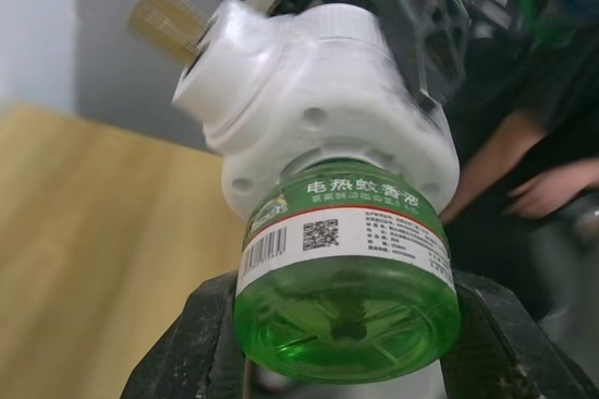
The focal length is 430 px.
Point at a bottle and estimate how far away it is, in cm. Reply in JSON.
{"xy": [345, 285], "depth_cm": 6.5}
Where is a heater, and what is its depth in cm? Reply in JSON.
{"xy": [326, 111], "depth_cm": 8.8}
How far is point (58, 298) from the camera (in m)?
0.319
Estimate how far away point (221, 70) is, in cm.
8.7
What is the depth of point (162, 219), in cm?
42.0
